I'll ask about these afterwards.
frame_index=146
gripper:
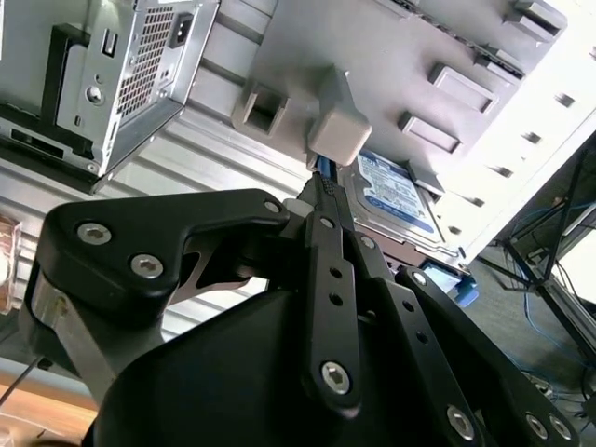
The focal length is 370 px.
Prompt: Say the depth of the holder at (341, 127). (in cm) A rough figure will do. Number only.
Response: 20

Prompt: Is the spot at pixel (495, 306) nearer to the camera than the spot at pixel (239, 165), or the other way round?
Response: spot at pixel (239, 165)

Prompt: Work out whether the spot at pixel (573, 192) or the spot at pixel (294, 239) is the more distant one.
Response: spot at pixel (573, 192)

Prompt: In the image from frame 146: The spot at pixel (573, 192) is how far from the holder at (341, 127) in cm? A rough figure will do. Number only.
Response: 120

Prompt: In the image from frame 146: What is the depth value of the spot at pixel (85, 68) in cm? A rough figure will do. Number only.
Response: 17

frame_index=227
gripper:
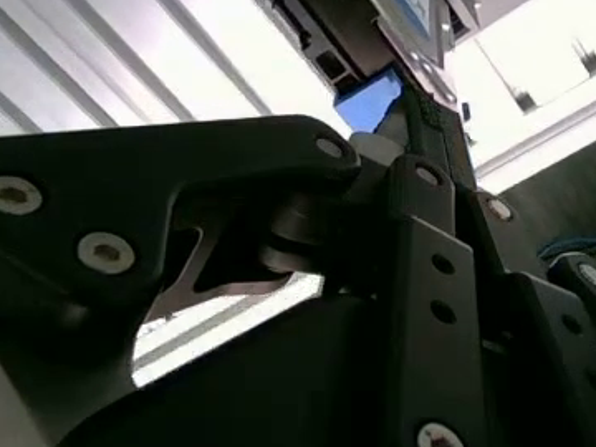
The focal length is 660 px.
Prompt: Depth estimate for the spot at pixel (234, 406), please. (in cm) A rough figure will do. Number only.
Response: 7

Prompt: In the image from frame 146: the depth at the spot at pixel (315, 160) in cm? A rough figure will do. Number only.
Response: 32

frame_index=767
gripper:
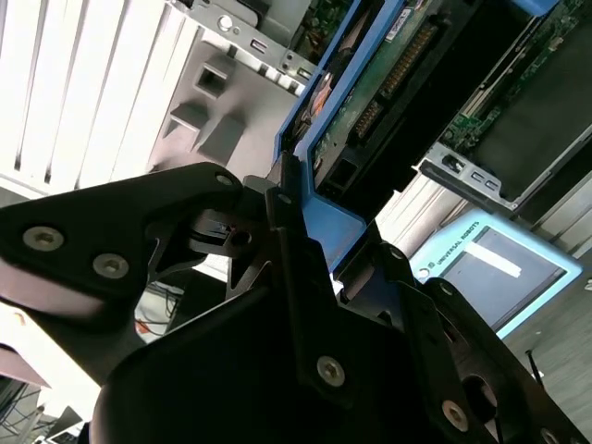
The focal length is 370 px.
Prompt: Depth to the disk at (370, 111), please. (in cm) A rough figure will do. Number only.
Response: 13

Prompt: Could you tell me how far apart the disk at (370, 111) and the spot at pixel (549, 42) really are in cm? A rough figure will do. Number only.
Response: 39

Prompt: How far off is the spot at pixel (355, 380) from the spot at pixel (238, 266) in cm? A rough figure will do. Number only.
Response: 6

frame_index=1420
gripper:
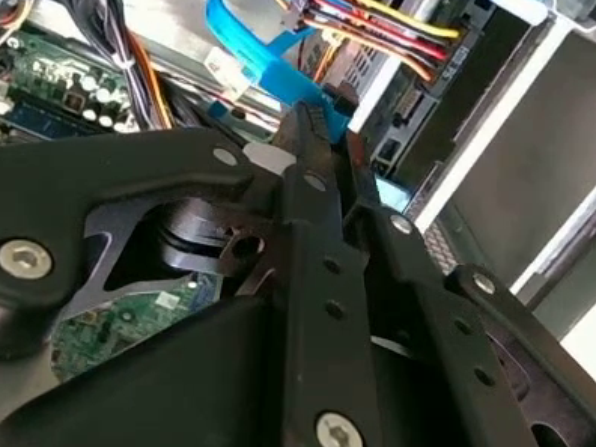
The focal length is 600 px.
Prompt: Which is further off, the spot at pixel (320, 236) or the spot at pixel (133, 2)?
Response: spot at pixel (133, 2)

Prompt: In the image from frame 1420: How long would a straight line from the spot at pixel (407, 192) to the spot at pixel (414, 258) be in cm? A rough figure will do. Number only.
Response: 9

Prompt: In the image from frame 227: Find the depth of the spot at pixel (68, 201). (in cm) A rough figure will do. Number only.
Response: 8

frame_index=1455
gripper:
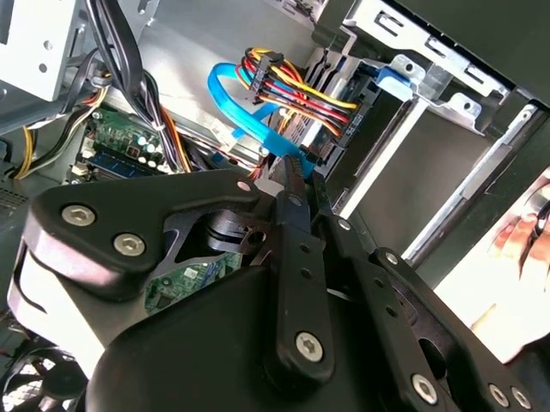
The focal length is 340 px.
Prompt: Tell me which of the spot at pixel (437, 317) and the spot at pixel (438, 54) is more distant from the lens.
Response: spot at pixel (438, 54)

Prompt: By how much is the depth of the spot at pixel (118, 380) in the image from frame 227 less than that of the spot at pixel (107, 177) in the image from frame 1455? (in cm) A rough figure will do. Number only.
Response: 24

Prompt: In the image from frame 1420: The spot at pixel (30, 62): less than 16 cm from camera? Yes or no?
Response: No

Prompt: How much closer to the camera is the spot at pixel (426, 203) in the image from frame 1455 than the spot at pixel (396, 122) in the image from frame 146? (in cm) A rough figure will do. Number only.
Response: 12

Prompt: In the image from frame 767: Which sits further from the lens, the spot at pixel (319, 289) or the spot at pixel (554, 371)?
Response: spot at pixel (554, 371)

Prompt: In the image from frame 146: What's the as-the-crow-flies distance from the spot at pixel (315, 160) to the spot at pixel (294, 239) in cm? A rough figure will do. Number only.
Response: 21

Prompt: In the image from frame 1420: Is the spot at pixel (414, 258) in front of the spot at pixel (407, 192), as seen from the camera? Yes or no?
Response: Yes

